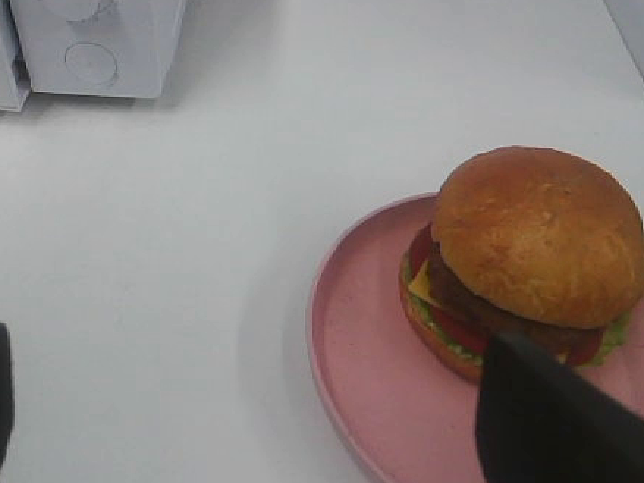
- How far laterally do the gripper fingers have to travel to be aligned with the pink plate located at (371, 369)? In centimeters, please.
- 6.5 cm to the right
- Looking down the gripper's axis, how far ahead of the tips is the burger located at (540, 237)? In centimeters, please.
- around 19.4 cm
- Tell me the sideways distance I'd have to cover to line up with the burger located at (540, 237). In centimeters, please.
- 13.1 cm to the right
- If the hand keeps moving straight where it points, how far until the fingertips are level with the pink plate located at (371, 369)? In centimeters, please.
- around 21.7 cm
